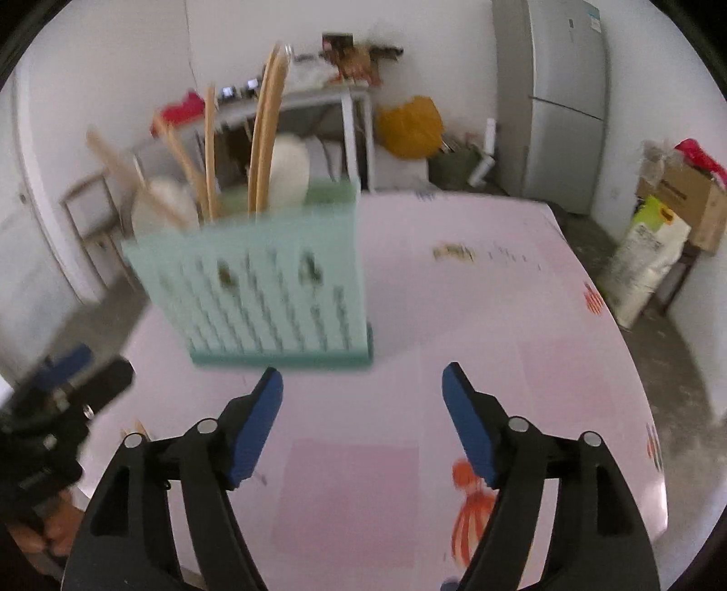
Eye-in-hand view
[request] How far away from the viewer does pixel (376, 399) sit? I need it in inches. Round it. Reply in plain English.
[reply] It's roughly 8 inches from the lens.
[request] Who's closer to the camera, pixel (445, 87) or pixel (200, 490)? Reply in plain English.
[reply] Pixel (200, 490) is closer to the camera.
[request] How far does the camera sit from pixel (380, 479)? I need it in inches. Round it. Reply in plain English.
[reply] About 6 inches.
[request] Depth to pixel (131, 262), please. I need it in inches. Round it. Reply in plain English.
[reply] I'd say 6 inches.
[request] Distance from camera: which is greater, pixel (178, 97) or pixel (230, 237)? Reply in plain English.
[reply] Pixel (178, 97), I'd say.
